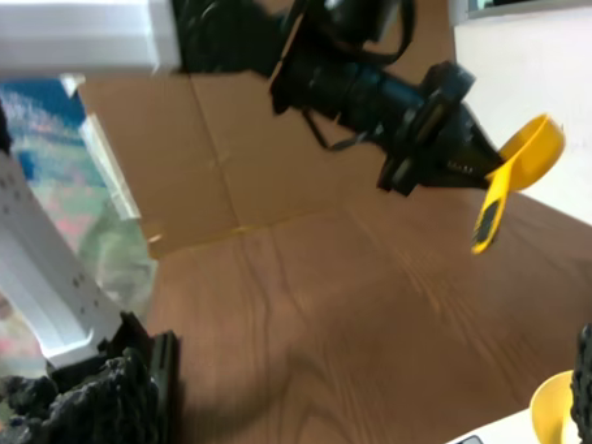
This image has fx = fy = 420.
alignment move for the bright yellow scoop at (532,149)? Measure in millimetres. 126 mm right; 2 mm up.
Teleop check — nudging the hand 400 mm forward, would it still be short of the bright yellow scoop at (532,149)? Return a boolean. False
